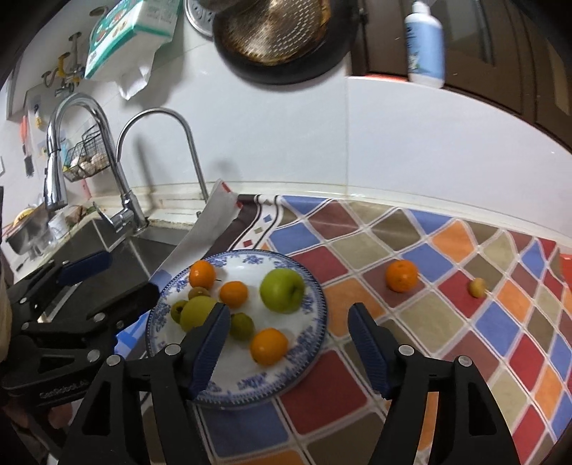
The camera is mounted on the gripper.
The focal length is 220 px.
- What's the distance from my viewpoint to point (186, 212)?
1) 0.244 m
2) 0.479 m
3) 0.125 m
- 2
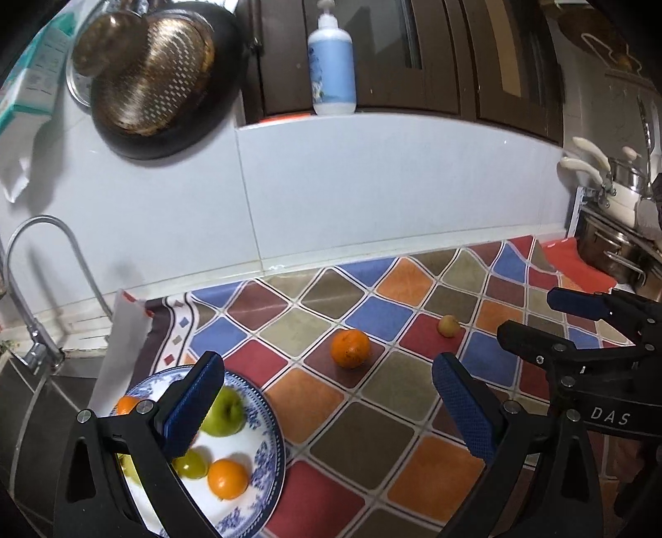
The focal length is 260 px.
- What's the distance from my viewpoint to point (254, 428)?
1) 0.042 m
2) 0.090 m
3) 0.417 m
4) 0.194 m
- 4
